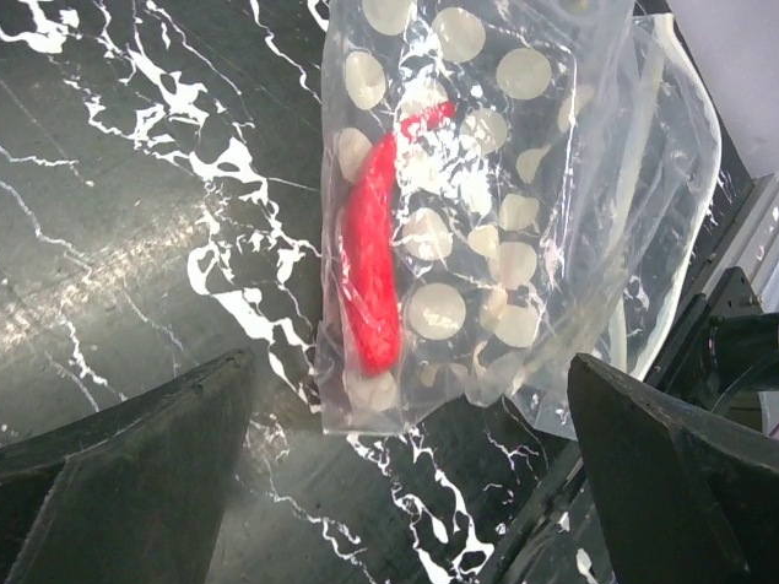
<question>Would a move to the left bring the gripper in line with the red chili? Reply YES or NO.</question>
<answer>YES</answer>
<question>How far ahead, along the approach direction, is the red chili from the gripper fingers?</question>
<answer>roughly 79mm</answer>
